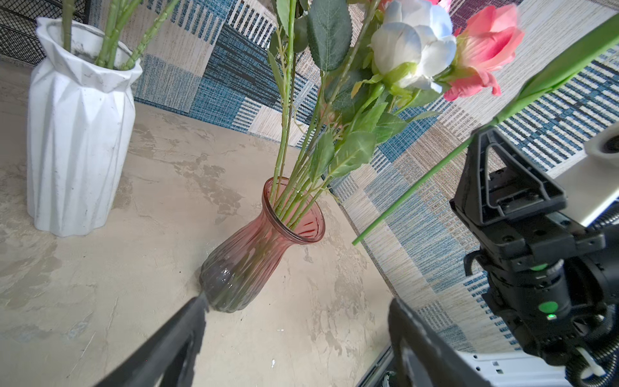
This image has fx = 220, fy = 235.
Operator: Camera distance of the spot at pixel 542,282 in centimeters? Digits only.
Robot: 21
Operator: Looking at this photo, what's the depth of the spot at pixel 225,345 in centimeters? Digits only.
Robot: 33
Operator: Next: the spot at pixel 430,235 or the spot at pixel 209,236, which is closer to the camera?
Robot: spot at pixel 209,236
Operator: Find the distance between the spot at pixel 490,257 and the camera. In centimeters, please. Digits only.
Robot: 23
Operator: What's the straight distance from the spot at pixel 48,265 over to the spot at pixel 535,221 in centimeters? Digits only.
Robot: 52
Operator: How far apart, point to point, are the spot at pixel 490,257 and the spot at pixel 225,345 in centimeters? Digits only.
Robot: 36
